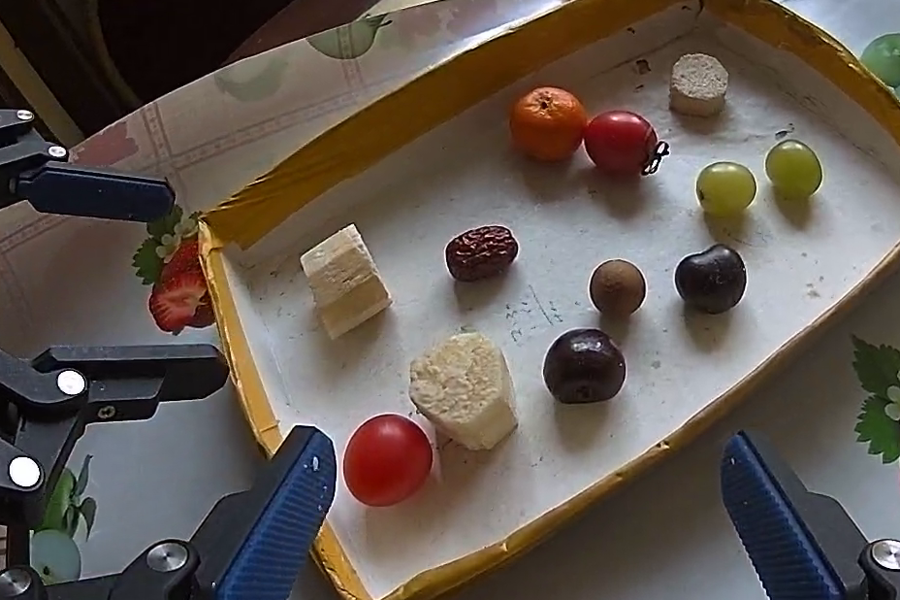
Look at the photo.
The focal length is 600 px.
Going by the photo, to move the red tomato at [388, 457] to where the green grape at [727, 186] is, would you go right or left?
right
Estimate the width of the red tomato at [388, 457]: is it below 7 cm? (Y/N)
Y
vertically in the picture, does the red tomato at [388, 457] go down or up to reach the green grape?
up
